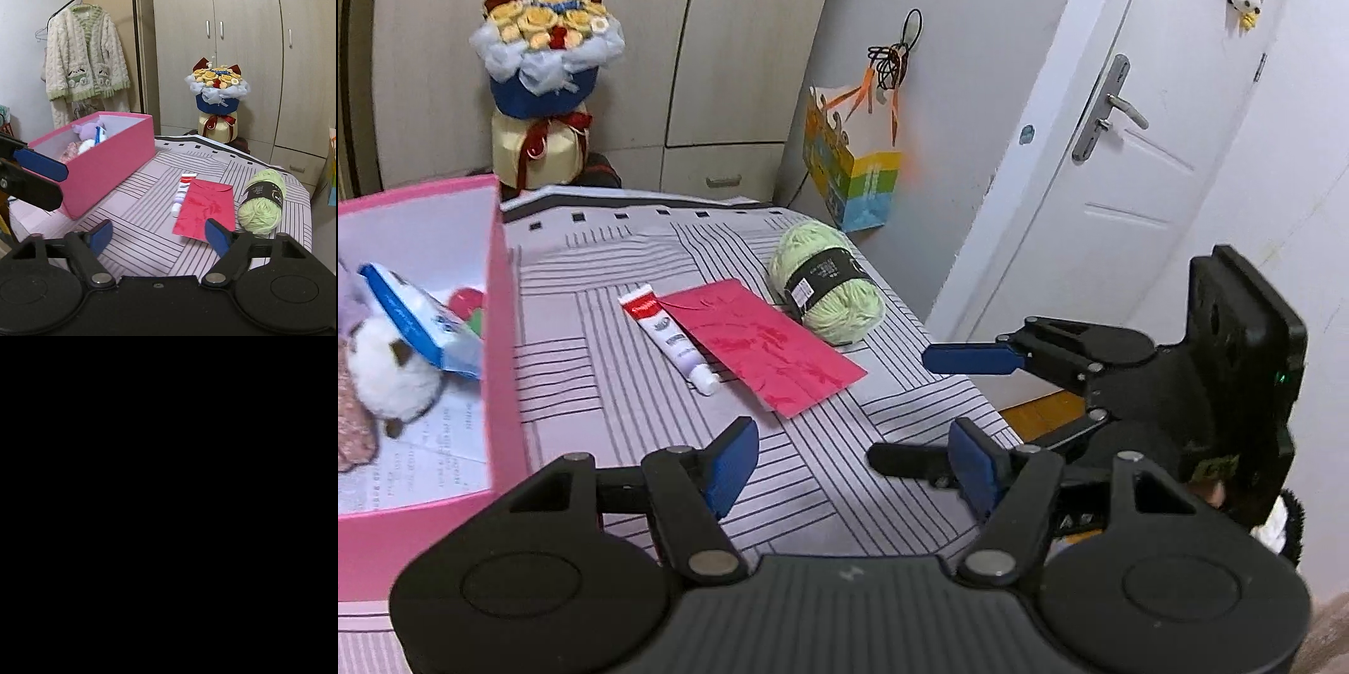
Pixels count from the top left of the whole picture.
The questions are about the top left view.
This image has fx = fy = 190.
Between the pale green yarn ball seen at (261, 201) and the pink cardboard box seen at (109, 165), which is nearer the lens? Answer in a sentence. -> It looks like the pale green yarn ball is nearer.
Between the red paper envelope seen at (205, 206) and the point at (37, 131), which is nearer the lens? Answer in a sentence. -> It looks like the red paper envelope seen at (205, 206) is nearer.
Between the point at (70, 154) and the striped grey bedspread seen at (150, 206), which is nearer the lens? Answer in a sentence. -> It looks like the striped grey bedspread seen at (150, 206) is nearer.
